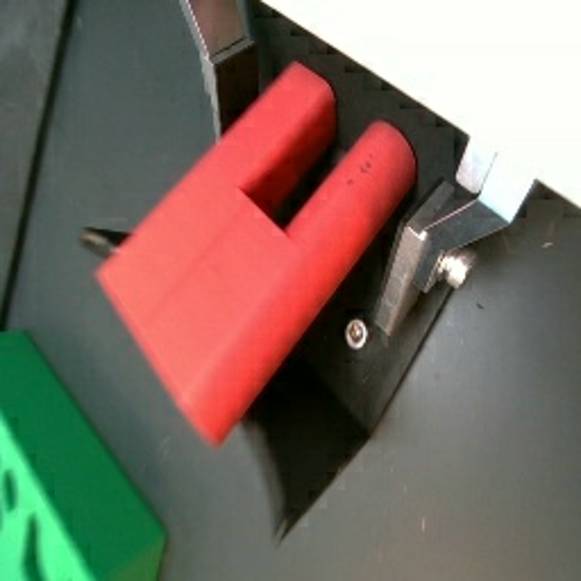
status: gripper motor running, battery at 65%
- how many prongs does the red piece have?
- Two prongs
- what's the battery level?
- 65%
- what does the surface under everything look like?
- It's a plain, smooth dark grey surface.
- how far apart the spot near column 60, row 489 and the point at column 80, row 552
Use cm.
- 4.1 cm.
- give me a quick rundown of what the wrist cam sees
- A red block with a slot cut into one end is in the middle of the view, next to dark gripper parts with metal screws. A green block with dark holes or slots is partly in view at the lower left. A bright white flat shape cuts across the top right corner, and the background is dark grey.
